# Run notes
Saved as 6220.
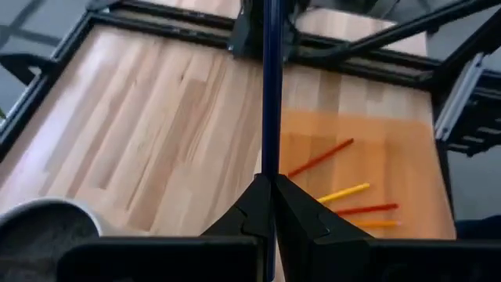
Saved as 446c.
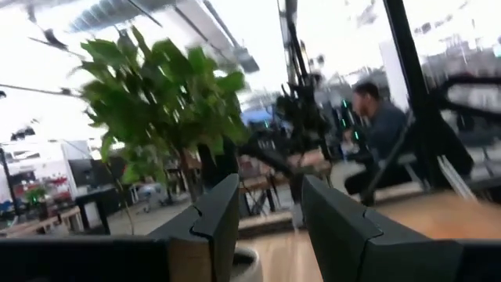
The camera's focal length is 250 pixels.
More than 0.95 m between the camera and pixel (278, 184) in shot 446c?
yes
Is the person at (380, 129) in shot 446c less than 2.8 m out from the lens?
yes
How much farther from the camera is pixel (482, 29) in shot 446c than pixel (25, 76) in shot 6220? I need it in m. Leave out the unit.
2.955
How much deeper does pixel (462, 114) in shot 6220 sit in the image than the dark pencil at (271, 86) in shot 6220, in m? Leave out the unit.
0.440
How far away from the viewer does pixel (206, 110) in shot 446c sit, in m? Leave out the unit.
0.323
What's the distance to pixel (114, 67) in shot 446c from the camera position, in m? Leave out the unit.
0.288
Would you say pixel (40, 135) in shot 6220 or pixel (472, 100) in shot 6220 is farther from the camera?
pixel (472, 100) in shot 6220
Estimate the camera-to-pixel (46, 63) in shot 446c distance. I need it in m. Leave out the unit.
3.298
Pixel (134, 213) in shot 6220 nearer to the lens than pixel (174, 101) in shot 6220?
yes
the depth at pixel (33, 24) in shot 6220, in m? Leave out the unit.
1.674
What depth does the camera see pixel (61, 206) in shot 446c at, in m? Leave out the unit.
3.422
